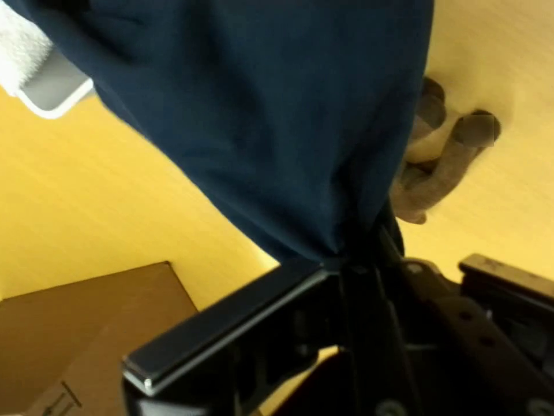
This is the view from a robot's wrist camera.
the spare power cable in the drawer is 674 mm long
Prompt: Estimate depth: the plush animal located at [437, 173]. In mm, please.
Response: 391 mm

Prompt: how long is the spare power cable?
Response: 674 mm

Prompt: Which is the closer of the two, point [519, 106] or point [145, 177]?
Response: point [519, 106]

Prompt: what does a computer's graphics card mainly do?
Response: it handles drawing images and video so they can show up on the screen.

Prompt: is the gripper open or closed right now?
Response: closed on the navy fabric

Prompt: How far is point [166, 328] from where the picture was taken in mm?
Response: 605 mm

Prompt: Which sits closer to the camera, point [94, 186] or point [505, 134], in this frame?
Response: point [505, 134]

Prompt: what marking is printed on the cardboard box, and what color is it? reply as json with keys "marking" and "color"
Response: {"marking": "arrows", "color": "black"}

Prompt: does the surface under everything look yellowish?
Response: yes, it does

